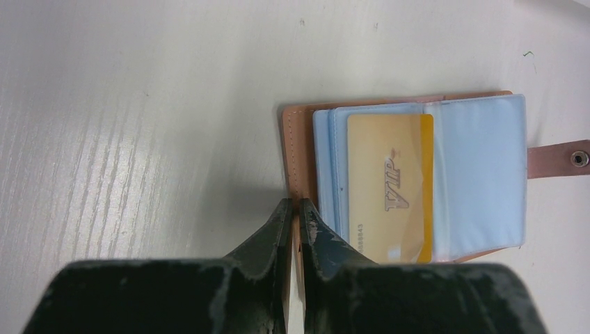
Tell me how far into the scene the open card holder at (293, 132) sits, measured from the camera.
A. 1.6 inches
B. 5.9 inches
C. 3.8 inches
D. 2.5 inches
B
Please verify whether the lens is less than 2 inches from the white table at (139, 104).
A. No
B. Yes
A
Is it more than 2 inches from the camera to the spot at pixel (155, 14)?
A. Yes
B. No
A
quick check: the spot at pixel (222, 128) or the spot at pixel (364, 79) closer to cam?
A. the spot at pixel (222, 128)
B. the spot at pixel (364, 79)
A
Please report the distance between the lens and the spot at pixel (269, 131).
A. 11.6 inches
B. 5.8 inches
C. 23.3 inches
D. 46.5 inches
B
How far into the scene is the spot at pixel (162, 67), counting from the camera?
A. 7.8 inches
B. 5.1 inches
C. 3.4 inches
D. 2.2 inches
B
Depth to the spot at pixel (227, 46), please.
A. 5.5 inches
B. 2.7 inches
A
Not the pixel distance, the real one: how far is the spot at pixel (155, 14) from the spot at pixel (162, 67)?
0.9 inches
